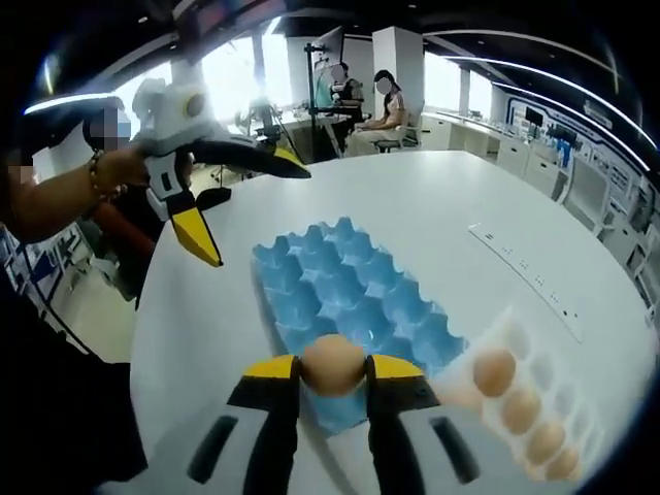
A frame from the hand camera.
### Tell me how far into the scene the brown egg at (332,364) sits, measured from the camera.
10.3cm

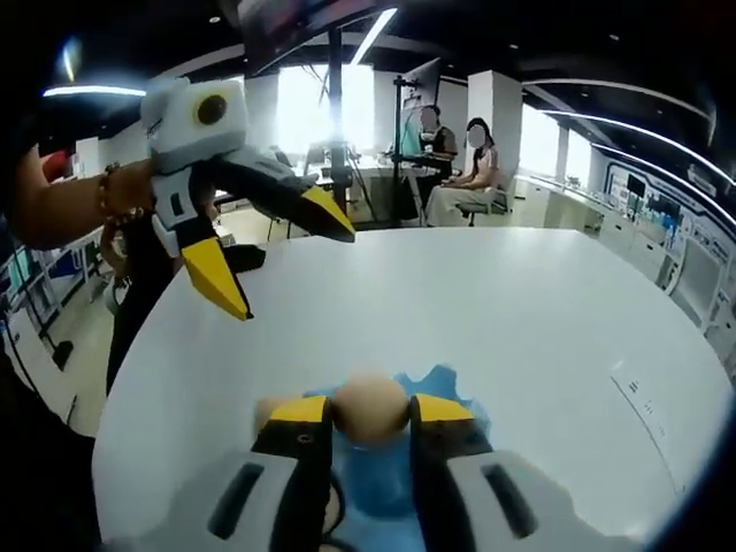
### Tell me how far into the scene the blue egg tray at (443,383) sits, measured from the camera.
16.1cm

